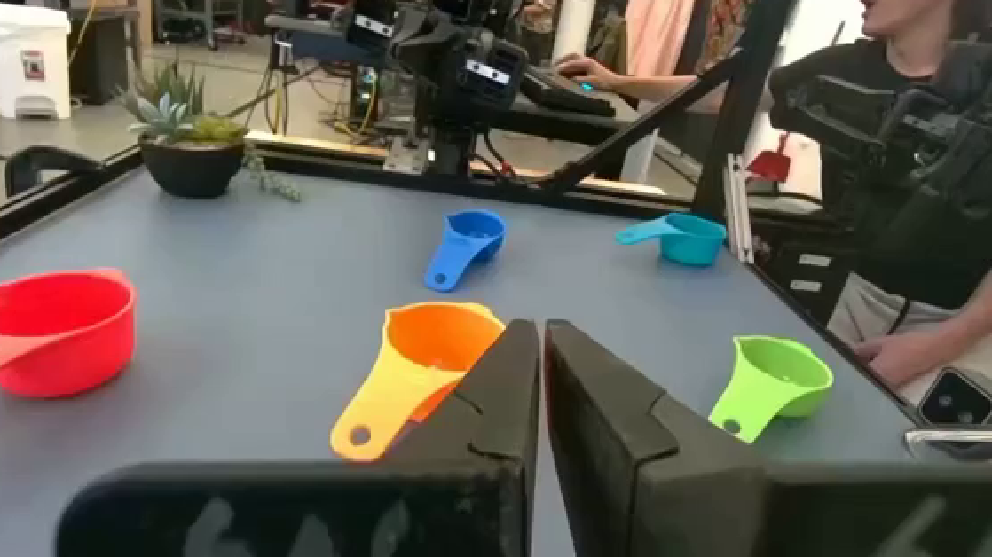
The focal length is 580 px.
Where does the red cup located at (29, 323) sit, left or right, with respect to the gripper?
left
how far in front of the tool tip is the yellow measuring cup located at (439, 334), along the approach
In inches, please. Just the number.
9.4
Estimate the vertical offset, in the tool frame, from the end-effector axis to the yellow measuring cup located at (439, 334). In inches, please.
down 5.1
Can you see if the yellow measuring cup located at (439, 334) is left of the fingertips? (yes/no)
yes
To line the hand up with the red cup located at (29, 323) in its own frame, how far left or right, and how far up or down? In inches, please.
left 10.9, down 4.0
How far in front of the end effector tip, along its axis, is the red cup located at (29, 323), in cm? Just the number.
19.7
